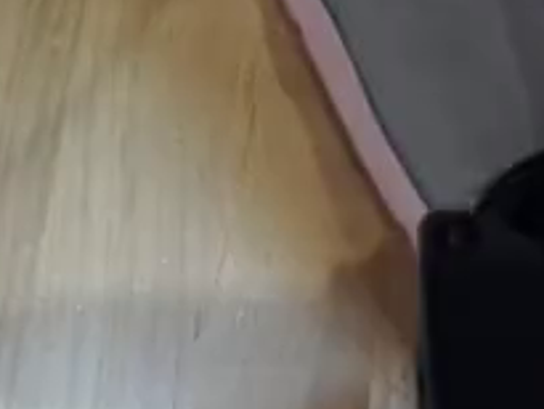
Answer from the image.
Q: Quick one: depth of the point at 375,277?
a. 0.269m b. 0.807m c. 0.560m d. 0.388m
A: a
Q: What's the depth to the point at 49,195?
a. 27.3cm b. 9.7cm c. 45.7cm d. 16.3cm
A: a
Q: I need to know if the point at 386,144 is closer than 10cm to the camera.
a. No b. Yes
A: a
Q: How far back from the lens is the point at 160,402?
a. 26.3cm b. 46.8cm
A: a
